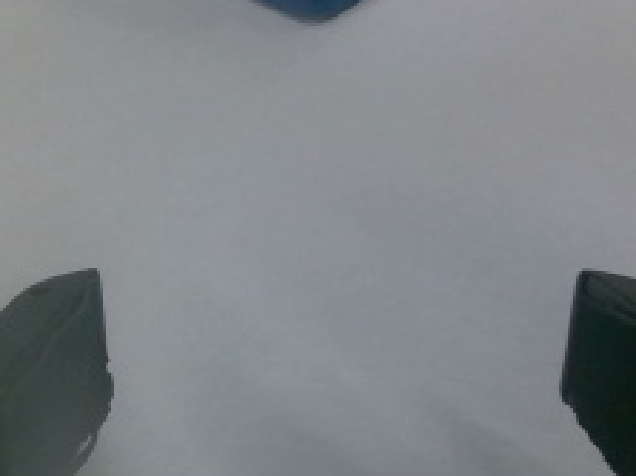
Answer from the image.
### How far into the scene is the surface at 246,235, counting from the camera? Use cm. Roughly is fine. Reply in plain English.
Measured from the camera, the surface at 246,235 is 16cm away.

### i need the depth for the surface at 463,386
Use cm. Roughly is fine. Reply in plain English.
From the lens, the surface at 463,386 is about 13cm away.

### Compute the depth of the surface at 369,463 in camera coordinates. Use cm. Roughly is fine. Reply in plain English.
The camera sees the surface at 369,463 at a depth of 12cm.

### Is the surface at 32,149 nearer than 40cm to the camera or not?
yes

